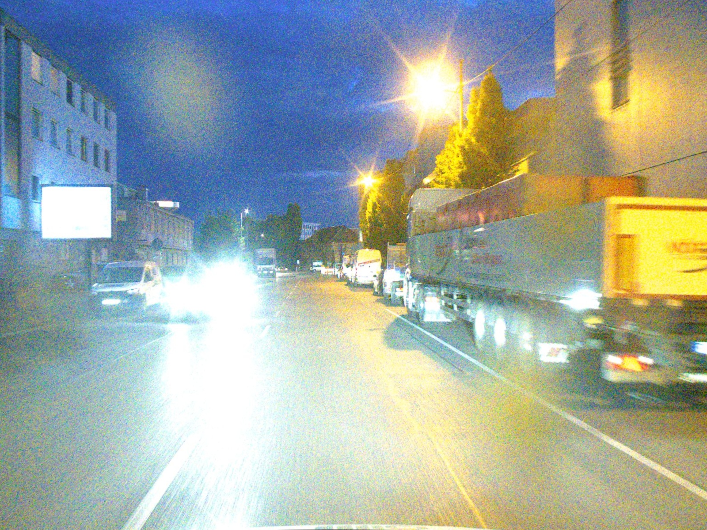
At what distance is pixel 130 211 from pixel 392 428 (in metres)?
58.4

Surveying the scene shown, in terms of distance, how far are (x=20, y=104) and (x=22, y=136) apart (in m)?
1.56

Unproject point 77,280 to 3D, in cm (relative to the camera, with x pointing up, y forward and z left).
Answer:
(-85, 4017, 1570)

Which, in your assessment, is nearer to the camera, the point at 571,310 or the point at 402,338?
the point at 571,310

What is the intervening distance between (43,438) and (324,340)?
8377 mm

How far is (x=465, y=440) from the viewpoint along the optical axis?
6472 millimetres

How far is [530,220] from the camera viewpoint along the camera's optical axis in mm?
9894

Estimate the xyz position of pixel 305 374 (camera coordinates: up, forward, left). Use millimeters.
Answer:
(-1455, 9922, 667)

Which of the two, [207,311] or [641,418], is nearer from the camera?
[641,418]

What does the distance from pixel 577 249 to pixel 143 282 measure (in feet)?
62.4

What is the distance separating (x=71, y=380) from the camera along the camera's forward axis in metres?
9.60

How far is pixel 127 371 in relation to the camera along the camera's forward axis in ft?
33.6

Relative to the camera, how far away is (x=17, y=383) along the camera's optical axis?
30.7ft

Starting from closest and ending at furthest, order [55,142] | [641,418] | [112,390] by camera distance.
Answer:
1. [641,418]
2. [112,390]
3. [55,142]

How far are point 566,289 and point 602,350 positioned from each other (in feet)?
15.0

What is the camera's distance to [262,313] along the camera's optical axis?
22282 mm

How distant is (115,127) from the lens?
53.9 meters

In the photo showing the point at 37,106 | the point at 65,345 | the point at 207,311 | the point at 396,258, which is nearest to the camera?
the point at 65,345

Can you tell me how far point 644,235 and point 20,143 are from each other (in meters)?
35.7

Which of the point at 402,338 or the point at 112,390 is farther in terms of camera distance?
the point at 402,338

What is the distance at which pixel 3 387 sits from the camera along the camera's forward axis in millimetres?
9283

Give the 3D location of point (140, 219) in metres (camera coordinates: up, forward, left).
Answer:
(3.79, 61.75, 18.57)

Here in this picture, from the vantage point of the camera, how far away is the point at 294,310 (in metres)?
23.4
